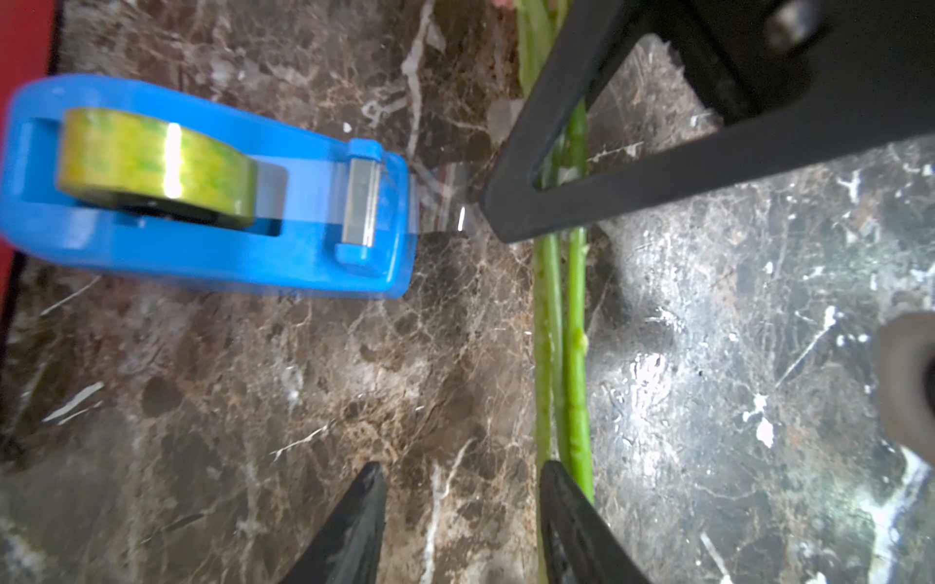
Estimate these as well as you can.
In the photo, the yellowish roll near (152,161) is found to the left of the gripper.
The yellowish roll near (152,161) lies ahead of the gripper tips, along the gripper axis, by 2.7 centimeters.
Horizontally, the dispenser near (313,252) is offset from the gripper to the left.
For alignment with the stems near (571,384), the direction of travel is right.
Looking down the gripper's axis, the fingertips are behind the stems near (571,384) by 0.9 centimeters.
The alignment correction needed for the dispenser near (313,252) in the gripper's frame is 5.1 centimeters to the left and 4.9 centimeters up.
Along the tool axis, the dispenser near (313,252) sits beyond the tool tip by 4.2 centimeters.
